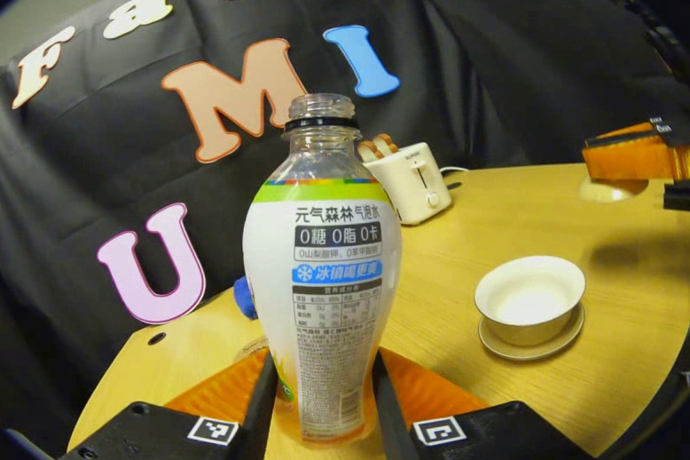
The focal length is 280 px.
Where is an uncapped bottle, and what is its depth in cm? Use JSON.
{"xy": [320, 278], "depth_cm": 8.0}
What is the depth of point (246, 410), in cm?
7.7
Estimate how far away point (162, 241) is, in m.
0.631
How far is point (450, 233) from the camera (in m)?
0.463
